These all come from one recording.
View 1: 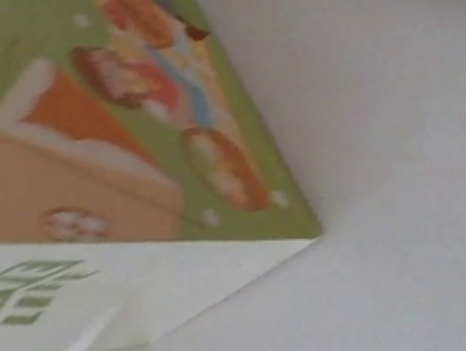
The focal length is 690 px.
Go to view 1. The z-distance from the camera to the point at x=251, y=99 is thirty-two centimetres.
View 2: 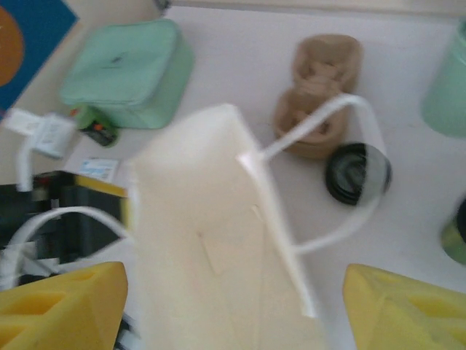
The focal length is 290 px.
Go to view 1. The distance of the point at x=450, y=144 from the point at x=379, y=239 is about five centimetres.
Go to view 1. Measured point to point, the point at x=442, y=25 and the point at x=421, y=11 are one centimetre apart.
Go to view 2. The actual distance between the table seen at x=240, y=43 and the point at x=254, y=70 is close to ten centimetres.
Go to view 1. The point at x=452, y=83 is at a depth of twenty-seven centimetres.
